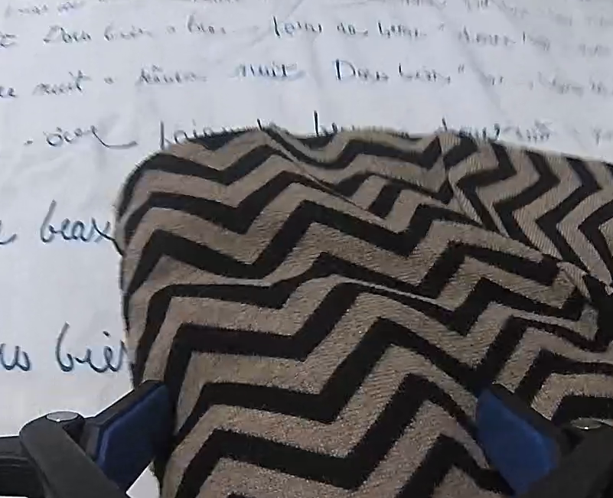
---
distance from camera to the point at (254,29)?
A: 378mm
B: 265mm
A: 378mm
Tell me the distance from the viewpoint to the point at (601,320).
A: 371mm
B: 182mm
B: 182mm
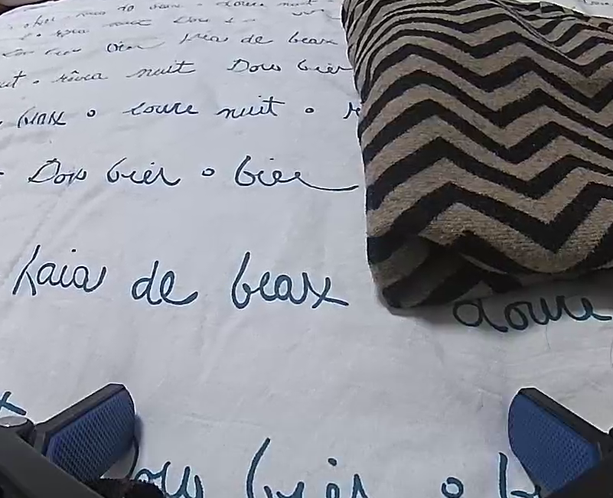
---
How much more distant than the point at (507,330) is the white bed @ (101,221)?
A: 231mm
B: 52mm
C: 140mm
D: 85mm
B: 52mm
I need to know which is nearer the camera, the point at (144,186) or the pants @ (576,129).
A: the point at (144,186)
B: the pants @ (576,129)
B: the pants @ (576,129)
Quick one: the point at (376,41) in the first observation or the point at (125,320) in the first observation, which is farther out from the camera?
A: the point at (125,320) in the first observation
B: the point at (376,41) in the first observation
B: the point at (376,41) in the first observation
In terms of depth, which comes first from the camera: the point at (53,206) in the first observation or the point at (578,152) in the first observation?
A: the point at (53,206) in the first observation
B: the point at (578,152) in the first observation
A: the point at (53,206) in the first observation
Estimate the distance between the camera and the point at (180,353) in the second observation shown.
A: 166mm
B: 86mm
A: 166mm
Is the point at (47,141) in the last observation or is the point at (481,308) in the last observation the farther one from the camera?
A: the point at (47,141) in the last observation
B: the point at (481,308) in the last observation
A: the point at (47,141) in the last observation
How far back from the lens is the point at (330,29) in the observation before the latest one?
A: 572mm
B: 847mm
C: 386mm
C: 386mm
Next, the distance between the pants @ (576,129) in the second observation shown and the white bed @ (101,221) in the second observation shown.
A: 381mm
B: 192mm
B: 192mm
